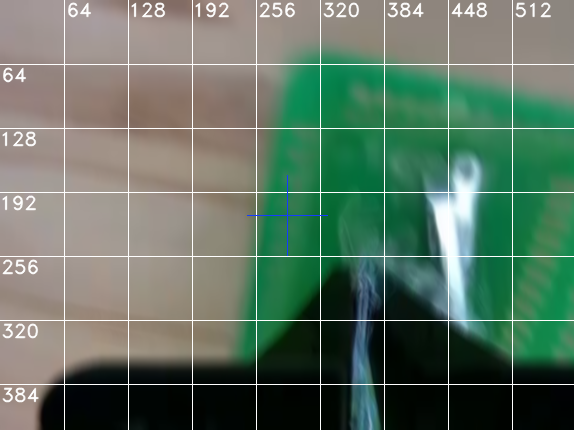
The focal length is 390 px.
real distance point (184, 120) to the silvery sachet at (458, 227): 12 cm.
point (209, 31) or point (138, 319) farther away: Point (138, 319).
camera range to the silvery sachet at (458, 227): 16 cm.
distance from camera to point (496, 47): 14 cm.
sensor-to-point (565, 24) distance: 14 cm.
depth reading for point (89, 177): 17 cm.
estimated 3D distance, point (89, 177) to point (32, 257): 4 cm.
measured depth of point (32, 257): 18 cm.
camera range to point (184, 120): 16 cm.
